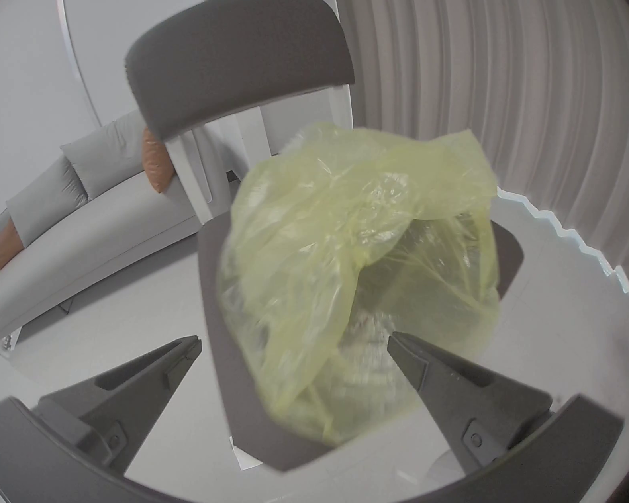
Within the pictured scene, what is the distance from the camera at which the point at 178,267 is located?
89.7 cm

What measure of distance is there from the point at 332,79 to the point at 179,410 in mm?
927

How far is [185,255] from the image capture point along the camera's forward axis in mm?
960

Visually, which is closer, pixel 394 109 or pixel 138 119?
pixel 138 119

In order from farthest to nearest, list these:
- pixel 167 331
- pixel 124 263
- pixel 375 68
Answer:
pixel 375 68 → pixel 124 263 → pixel 167 331

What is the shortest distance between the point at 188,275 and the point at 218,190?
42.3 centimetres

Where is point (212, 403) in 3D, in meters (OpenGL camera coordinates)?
(-0.283, -0.451, -0.482)

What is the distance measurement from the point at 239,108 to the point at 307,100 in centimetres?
155.5

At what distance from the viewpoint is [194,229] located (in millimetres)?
858

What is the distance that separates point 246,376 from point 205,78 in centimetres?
38.7

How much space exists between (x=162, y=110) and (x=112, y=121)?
1.161 metres

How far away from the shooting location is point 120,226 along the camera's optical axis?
2.107ft

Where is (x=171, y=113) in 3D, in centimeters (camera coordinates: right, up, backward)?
(-21.0, 20.6, -22.2)

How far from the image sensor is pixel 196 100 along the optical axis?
0.230 m

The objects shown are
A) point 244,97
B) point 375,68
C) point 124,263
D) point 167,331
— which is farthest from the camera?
point 375,68

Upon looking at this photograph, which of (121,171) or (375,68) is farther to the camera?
(375,68)

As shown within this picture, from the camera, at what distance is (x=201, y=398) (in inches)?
19.23

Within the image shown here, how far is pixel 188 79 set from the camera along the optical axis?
8.17 inches

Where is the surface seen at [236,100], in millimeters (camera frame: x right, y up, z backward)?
(-117, 236, -257)

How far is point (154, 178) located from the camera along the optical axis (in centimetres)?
60.9

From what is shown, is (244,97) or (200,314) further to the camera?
(200,314)

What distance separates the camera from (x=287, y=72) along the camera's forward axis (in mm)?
267

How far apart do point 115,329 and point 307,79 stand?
1163 millimetres
